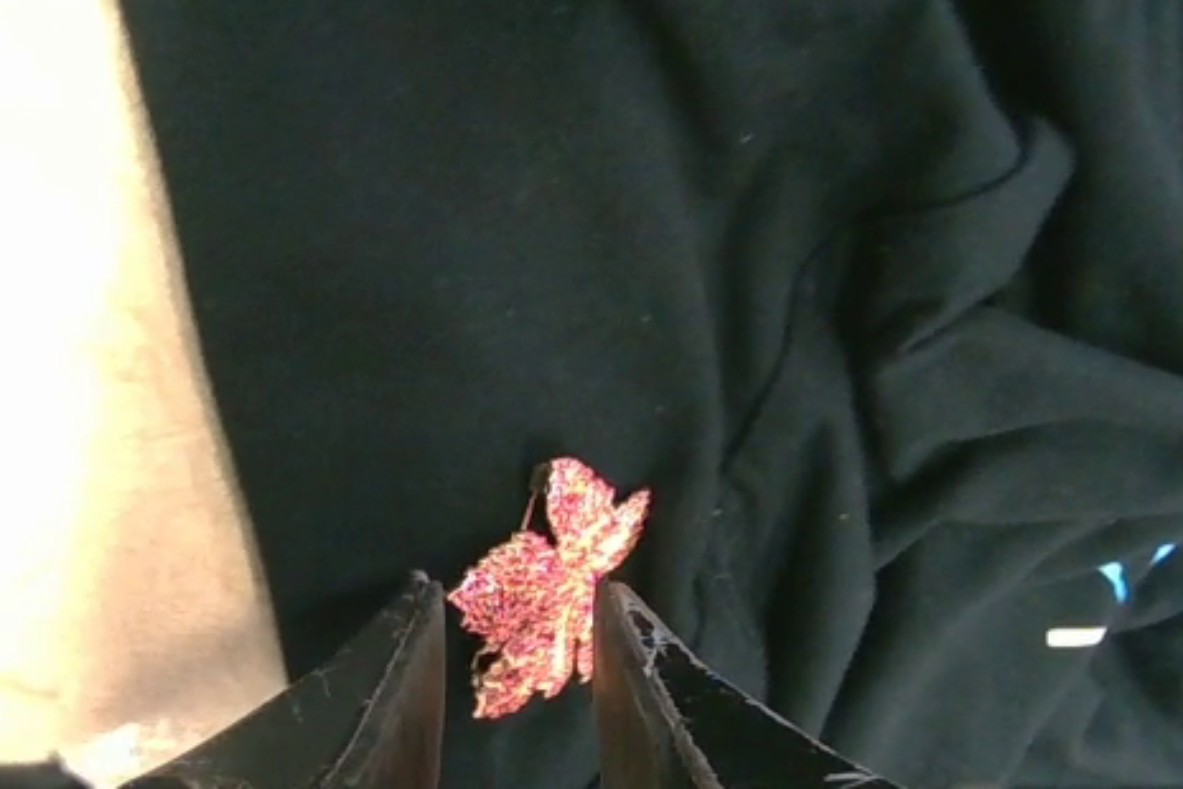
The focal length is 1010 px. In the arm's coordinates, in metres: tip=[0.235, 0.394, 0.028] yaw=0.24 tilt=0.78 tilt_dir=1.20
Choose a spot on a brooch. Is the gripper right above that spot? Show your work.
Brooch: at (550, 584)
Where the gripper would land: (501, 593)
Error right in the image ~ 0.008 m
Error up in the image ~ 0.000 m
Image right, in the arm's axes = (cos(yaw), sin(yaw)) = (cos(0.24), sin(0.24)) = (0.971, 0.238)
Image up, in the arm's axes = (-sin(yaw), cos(yaw)) = (-0.238, 0.971)
Move = error right * image right + error up * image up = 0.008 * (0.971, 0.238) + 0.000 * (-0.238, 0.971) = (0.008, 0.002) m
Target = tip + move = (0.235, 0.394) + (0.008, 0.002) = (0.243, 0.396) m
Distance to move = sqrt(0.008**2 + 0.002**2) = 0.008 m
Lined up (within 0.02 m)? 0.008 < 0.02, so yes
